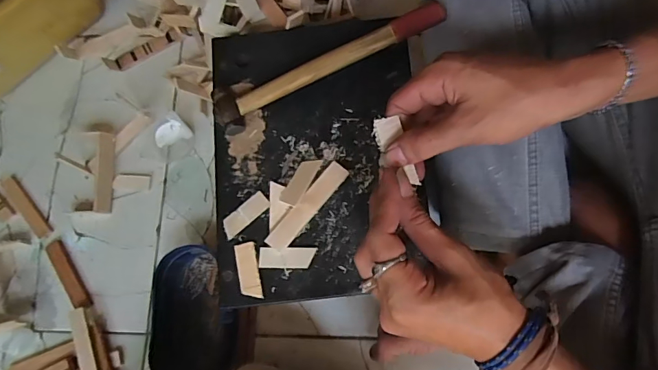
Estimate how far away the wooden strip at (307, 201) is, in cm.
41.0
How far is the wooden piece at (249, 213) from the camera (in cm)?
41.4
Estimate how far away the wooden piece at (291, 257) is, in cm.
40.3
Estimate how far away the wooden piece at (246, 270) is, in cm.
40.1
